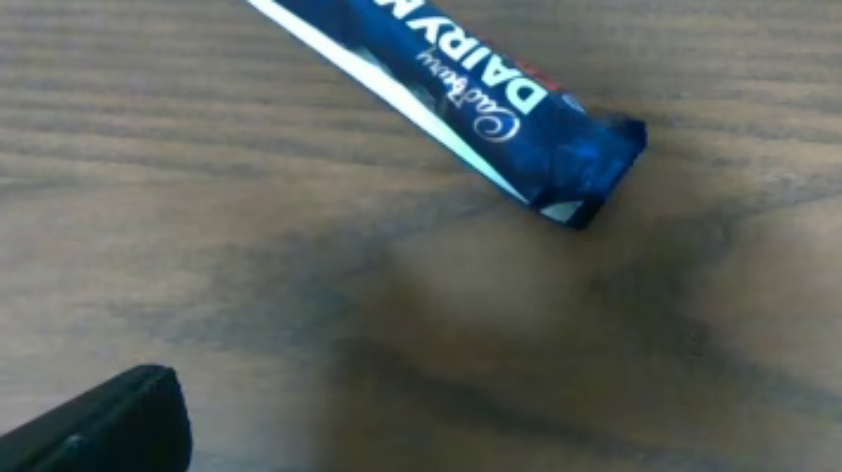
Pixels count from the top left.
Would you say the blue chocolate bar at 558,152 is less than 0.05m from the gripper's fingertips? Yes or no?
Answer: no
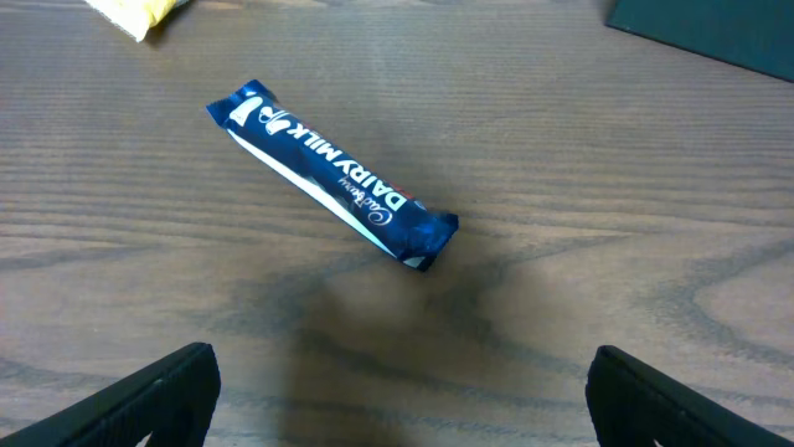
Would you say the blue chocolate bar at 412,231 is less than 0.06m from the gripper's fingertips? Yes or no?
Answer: no
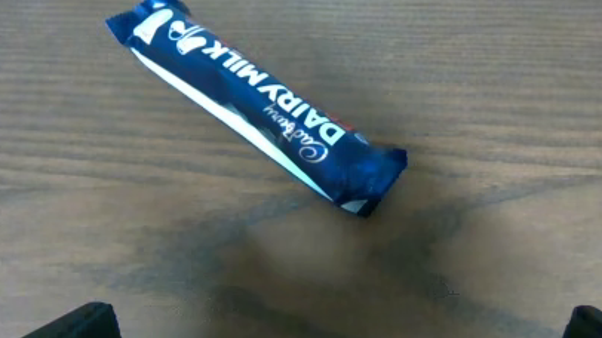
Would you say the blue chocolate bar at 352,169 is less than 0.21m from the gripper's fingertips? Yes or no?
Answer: yes
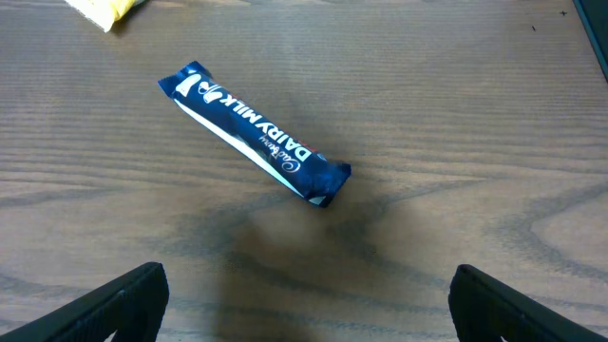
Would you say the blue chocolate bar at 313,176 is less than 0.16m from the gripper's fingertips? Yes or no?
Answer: yes
